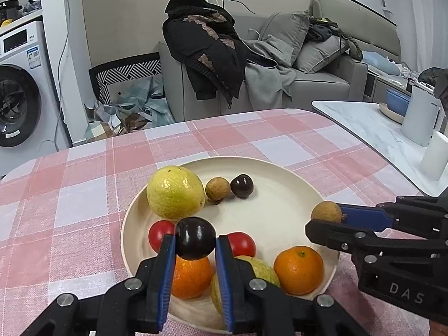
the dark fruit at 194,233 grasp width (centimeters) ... 2.2
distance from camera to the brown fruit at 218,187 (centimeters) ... 23.0
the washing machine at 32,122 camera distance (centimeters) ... 93.4
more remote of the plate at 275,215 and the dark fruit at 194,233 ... plate
